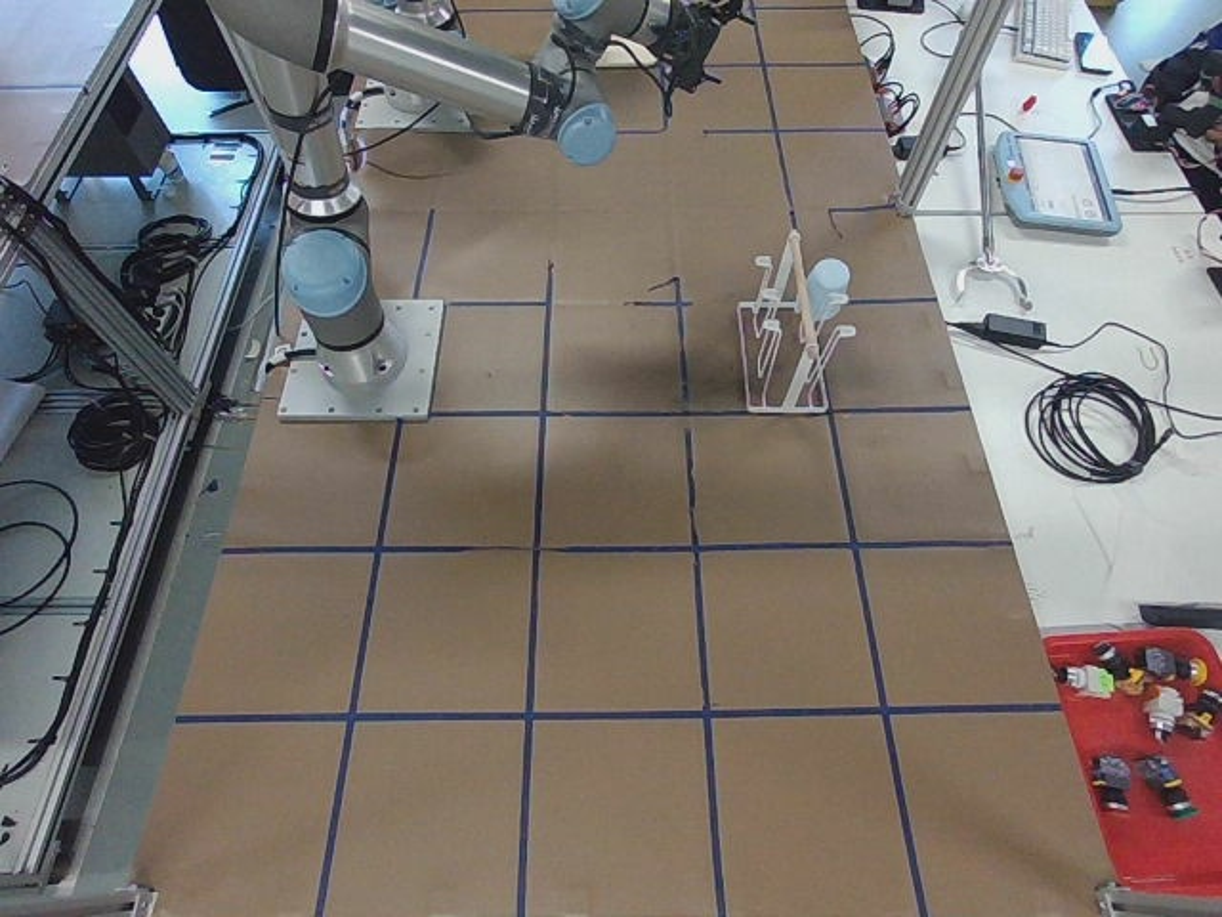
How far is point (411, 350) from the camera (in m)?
1.220
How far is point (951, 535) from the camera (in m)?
1.064
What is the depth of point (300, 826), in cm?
88.4
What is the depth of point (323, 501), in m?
1.103
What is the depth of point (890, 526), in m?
1.074
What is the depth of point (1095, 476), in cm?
119.0
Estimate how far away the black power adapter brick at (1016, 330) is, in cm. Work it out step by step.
Real size ~ 11.8 cm
Endpoints: (985, 325), (1047, 334)
Size in pixels = sqrt((1047 - 985)**2 + (334 - 325)**2) = 63 px
Focal length ~ 700 px
Distance from the camera = focal length * real size / size in pixels = 700 * 11.8 / 63 = 131.1 cm
